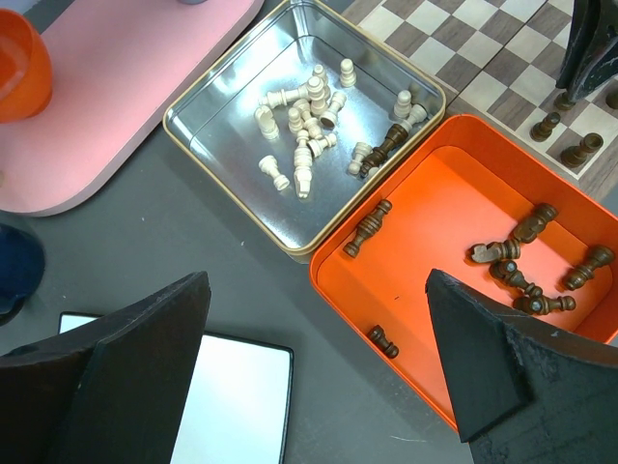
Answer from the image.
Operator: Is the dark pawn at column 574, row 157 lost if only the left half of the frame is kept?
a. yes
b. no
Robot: a
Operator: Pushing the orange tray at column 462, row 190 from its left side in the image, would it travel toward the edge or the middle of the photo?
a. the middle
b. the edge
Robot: b
